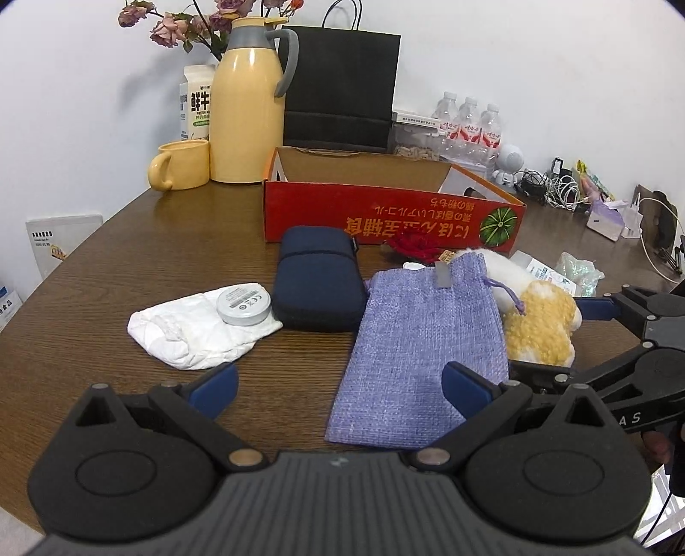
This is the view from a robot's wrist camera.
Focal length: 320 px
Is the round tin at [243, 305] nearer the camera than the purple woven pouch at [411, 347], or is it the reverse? I'd say the purple woven pouch.
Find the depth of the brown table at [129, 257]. 29.7 centimetres, roughly.
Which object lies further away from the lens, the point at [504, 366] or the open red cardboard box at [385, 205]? The farther one is the open red cardboard box at [385, 205].
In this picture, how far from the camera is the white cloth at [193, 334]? Estimated at 20.2 centimetres.
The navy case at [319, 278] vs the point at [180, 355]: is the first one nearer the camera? Nope.
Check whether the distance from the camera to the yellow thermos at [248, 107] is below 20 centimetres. Nope.
